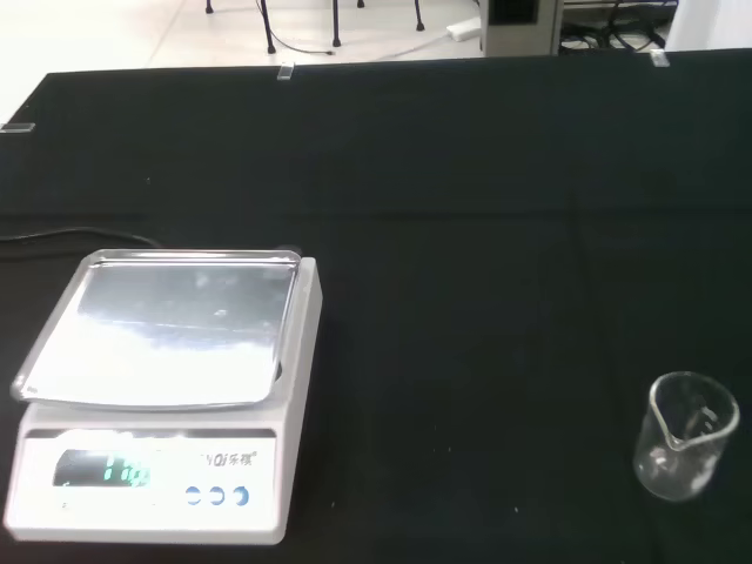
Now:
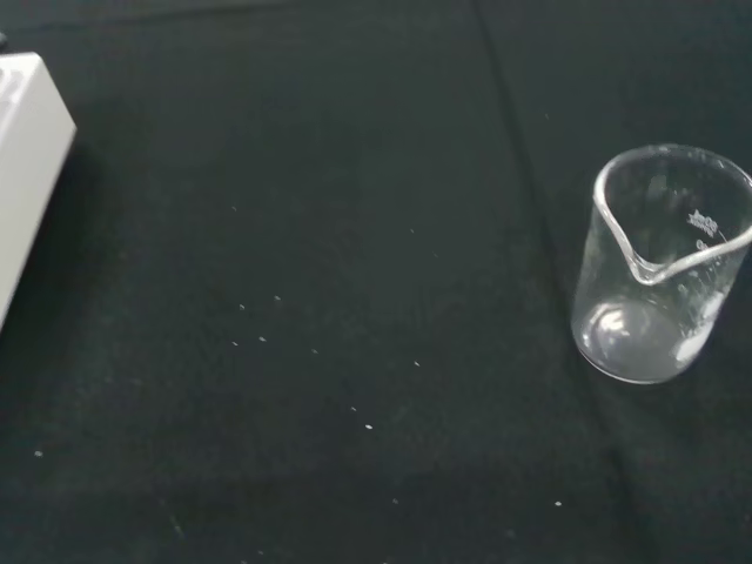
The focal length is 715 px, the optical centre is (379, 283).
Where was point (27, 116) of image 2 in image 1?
[311, 300]
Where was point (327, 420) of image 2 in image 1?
[490, 502]
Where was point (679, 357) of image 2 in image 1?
[693, 487]
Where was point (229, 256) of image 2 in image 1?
[425, 394]
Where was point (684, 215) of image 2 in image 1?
[699, 408]
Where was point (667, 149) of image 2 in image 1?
[689, 374]
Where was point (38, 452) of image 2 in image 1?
[330, 503]
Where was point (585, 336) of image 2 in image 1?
[641, 469]
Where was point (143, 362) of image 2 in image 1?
[382, 456]
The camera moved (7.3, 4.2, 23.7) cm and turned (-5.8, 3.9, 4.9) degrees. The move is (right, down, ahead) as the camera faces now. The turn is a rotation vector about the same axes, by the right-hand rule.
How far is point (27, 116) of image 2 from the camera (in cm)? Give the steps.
Same point in image 1: (311, 300)
Lens distortion: small
Corrected for the turn = (311, 300) rotated by (5.8, -3.9, -4.9) degrees = (260, 235)
Disparity in x = 260 - 27 = 233 px
Pixels from centre = 260 - 379 = -119 px
Depth = (focal length * move right - pixels from centre * move ahead) / disparity = (715 * 7.3 - (-119) * 23.7) / 233 = (5219.5 - (-2820.3)) / 233 = 8039.8 / 233 = 34.5 cm
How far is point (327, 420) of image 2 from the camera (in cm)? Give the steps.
Same point in image 1: (490, 502)
Lens distortion: small
Corrected for the turn = (490, 502) rotated by (5.8, -3.9, -4.9) degrees = (453, 416)
Disparity in x = 453 - 327 = 126 px
Pixels from centre = 453 - 379 = 74 px
Depth = (focal length * move right - pixels from centre * move ahead) / disparity = (715 * 7.3 - 74 * 23.7) / 126 = (5219.5 - 1753.8) / 126 = 3465.7 / 126 = 27.5 cm
